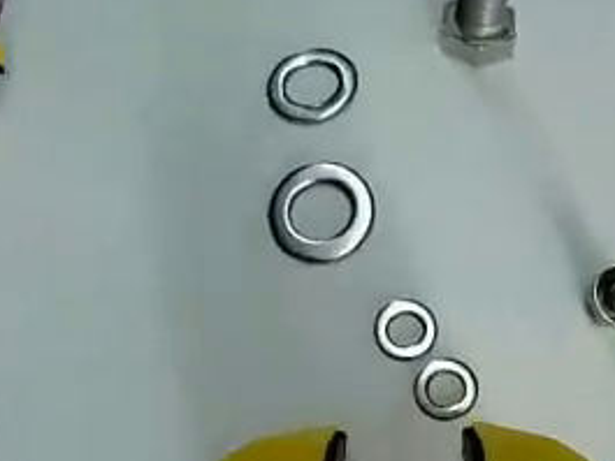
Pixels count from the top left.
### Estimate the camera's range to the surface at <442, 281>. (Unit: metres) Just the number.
0.150

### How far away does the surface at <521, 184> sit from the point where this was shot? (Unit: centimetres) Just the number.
15.6

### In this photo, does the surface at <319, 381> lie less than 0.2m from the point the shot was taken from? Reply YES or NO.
YES.

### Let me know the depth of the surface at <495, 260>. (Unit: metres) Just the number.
0.149

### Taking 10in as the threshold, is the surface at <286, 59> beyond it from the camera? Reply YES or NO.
NO.

